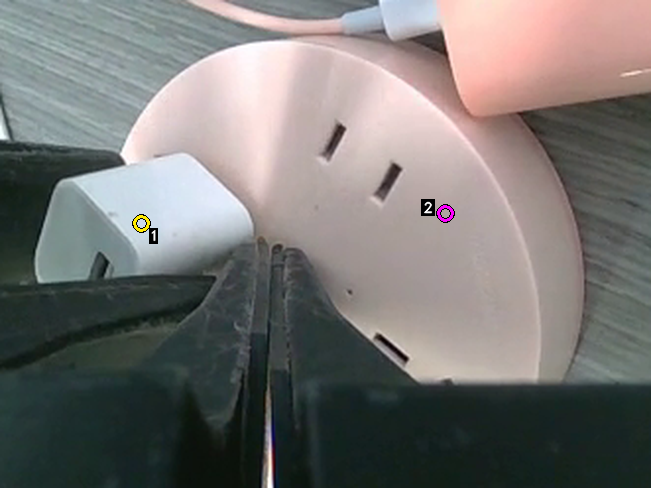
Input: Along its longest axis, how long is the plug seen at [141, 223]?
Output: It's about 1.5 inches long.
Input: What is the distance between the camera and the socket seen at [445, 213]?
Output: 5.1 inches, roughly.
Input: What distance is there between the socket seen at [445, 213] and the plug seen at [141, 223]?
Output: Approximately 2.0 inches.
